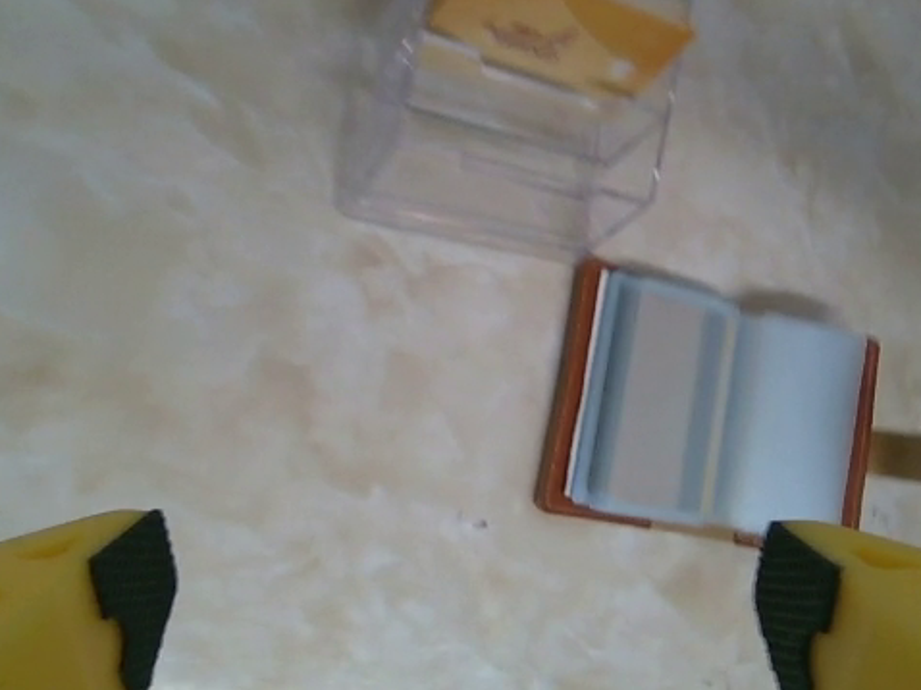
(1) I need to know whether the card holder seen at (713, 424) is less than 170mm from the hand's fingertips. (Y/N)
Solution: N.
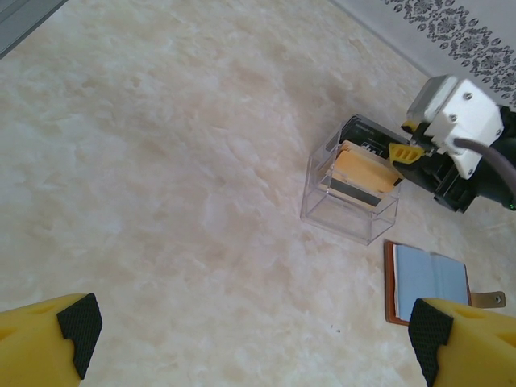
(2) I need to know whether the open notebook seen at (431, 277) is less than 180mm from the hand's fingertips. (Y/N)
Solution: N.
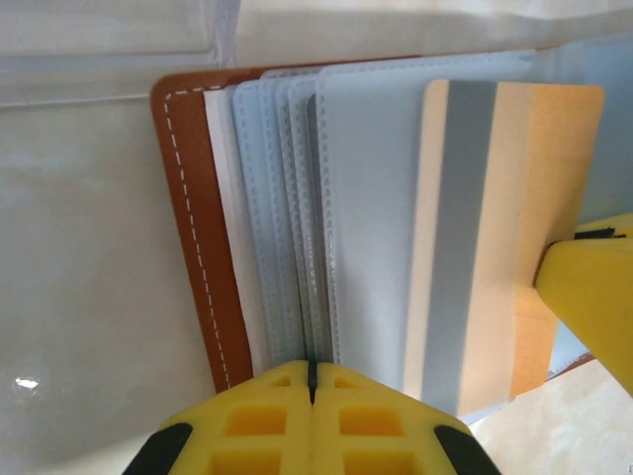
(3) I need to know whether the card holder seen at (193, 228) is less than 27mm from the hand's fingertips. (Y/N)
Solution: N.
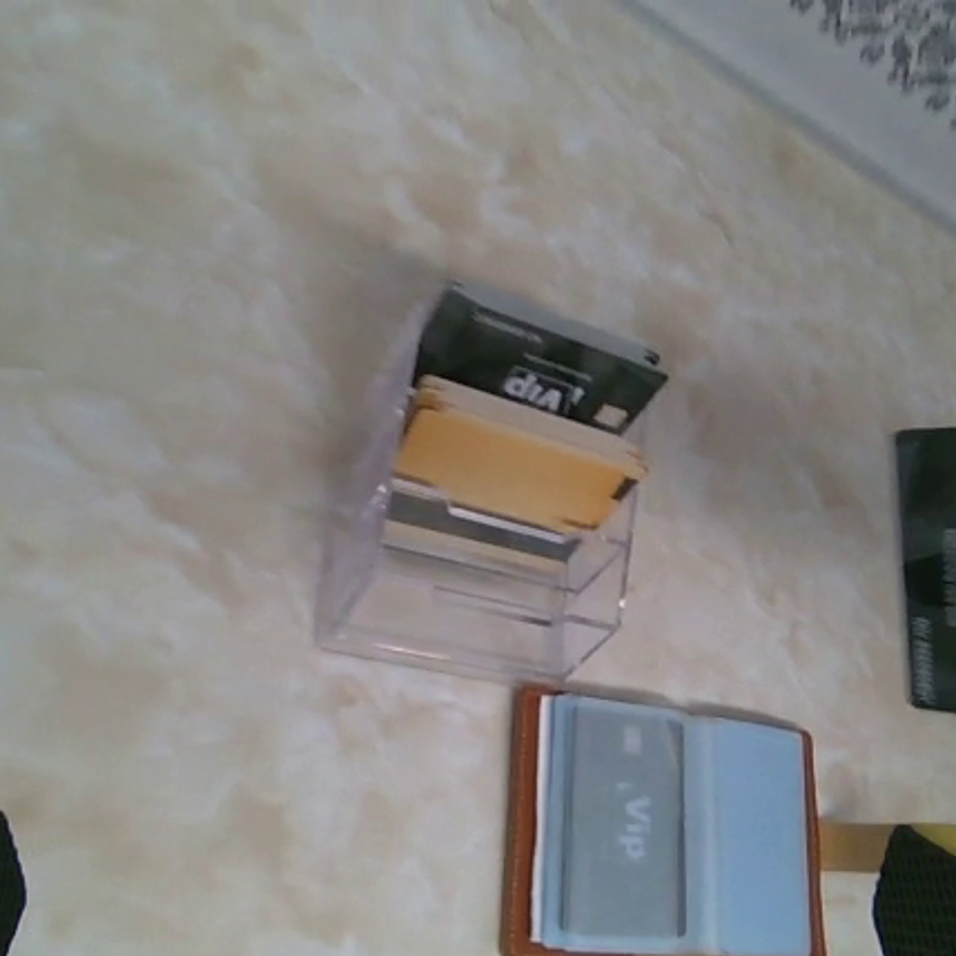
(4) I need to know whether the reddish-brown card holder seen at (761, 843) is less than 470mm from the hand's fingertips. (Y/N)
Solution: Y.
